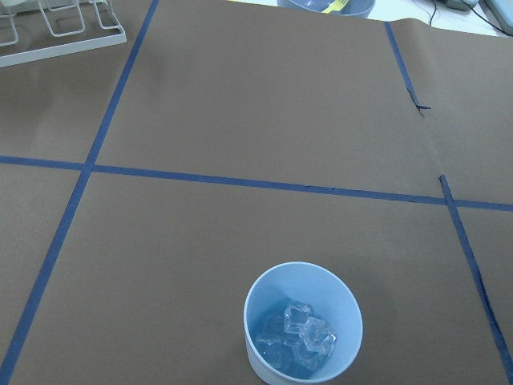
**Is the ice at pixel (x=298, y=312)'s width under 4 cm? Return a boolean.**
true

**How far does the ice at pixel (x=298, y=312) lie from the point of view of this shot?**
29.0 cm.

